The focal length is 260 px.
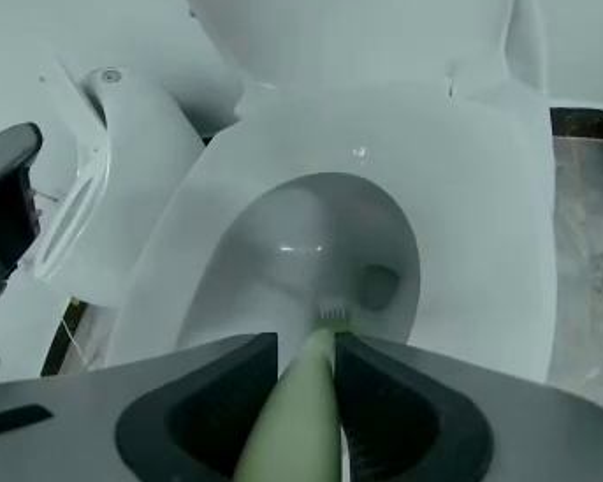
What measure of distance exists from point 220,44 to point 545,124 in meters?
0.38

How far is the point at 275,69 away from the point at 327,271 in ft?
0.98

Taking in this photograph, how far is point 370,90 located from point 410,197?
4.79 inches

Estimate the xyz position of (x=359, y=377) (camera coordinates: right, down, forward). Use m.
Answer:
(0.021, 0.050, 0.092)

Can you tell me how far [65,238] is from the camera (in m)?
0.52

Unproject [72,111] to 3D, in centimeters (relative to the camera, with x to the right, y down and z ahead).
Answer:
(-64.1, -33.6, 55.0)

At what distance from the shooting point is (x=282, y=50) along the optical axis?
268mm

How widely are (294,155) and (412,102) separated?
0.13 meters

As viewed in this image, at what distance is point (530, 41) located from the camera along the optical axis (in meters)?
0.15

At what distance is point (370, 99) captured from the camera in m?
0.23

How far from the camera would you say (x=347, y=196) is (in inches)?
12.19

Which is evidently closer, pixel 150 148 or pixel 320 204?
pixel 320 204

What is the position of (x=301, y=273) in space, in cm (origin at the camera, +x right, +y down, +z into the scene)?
(0.0, 4.7, 38.1)

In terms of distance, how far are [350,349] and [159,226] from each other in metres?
0.26

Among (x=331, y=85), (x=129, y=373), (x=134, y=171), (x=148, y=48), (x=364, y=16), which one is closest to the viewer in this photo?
(x=129, y=373)

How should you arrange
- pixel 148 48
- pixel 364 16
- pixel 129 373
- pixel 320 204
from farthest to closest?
pixel 148 48, pixel 320 204, pixel 364 16, pixel 129 373

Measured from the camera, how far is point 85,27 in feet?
2.18

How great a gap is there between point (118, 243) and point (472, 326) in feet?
2.38

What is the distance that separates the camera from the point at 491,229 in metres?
0.14

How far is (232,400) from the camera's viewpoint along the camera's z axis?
0.08 metres

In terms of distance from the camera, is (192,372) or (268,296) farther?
(268,296)

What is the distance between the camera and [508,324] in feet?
0.40

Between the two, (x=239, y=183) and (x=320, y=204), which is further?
(x=320, y=204)
